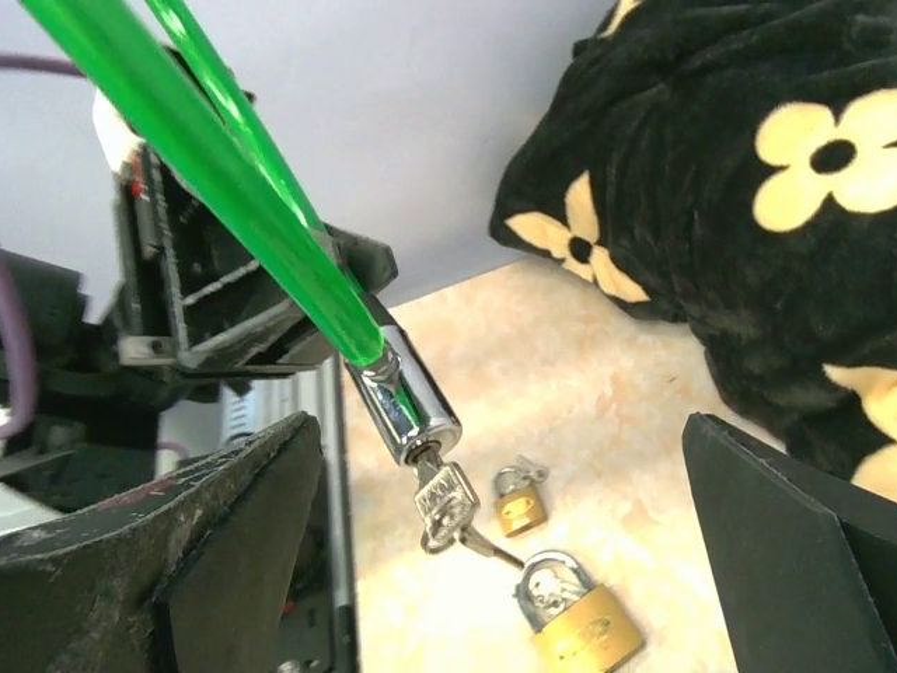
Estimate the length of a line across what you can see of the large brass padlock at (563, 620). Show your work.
Real span ~ 6.5 cm
Opposite edges: (533, 642), (607, 589)
Span in pixels = sqrt((607 - 533)**2 + (642 - 589)**2) = 91 px
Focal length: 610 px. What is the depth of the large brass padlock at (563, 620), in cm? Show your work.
Depth = focal length * real span / span in pixels = 610 * 6.5 / 91 = 43.6 cm
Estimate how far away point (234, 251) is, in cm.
23.0
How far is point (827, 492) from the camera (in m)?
0.094
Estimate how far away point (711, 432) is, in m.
0.133
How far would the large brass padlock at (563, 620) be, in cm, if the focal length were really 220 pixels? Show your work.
Depth = focal length * real span / span in pixels = 220 * 6.5 / 91 = 15.7 cm
